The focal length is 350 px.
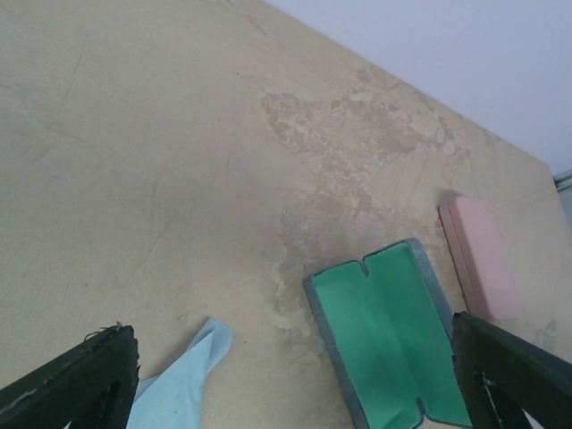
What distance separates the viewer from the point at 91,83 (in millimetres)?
303

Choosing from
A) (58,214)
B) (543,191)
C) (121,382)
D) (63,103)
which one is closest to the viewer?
(121,382)

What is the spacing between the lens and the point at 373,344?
32.7 centimetres

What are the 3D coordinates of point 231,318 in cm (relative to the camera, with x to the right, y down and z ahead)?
(-4.5, 8.4, 28.5)

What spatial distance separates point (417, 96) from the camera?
579mm

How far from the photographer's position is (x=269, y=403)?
27.3 centimetres

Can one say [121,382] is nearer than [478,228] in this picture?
Yes

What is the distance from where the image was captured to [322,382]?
0.302 m

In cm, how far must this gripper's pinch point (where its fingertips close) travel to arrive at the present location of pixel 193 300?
19.8

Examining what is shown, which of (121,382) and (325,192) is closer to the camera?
(121,382)

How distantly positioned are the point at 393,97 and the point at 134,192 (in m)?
0.421

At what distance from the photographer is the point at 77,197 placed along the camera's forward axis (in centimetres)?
26.2

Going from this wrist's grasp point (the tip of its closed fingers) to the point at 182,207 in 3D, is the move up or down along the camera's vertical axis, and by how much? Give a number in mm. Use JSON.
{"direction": "up", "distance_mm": 41}

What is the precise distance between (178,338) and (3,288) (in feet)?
0.382

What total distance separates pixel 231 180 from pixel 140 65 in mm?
142

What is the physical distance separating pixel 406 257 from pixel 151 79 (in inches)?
11.40

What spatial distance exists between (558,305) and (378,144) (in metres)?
0.392

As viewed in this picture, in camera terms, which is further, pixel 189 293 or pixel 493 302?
pixel 493 302

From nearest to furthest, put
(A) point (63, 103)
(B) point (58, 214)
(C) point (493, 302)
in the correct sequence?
(B) point (58, 214) < (A) point (63, 103) < (C) point (493, 302)

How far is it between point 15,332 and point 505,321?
52.6 cm

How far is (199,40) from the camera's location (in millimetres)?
386

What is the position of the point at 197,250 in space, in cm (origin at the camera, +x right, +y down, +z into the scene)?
(-7.5, 2.9, 29.3)

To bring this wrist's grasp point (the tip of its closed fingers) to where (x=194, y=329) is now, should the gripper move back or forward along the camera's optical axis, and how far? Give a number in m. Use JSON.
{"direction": "forward", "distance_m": 0.173}

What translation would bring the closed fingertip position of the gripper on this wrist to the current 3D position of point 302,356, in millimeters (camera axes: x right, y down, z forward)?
(12, 88, 207)

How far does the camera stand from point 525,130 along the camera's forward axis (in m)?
0.657

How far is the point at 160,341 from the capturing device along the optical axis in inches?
9.93

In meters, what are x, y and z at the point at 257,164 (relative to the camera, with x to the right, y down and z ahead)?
(-0.030, -0.052, 0.358)
